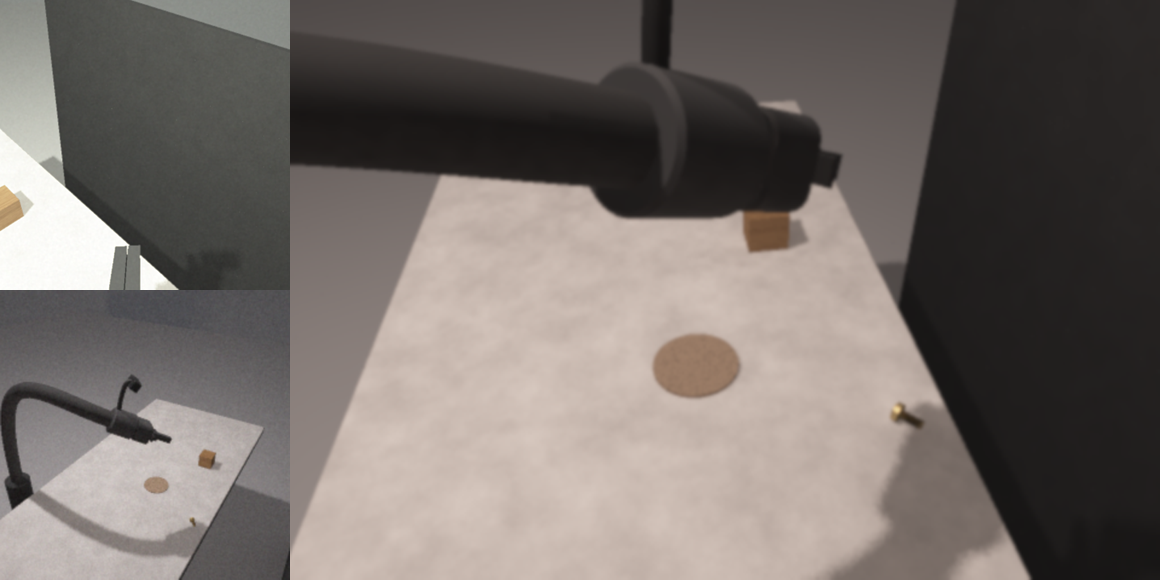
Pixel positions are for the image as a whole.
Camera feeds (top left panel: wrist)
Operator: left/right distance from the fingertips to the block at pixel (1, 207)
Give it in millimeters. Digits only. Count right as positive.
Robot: -237
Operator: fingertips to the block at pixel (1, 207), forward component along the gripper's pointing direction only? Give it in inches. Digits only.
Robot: 11.0
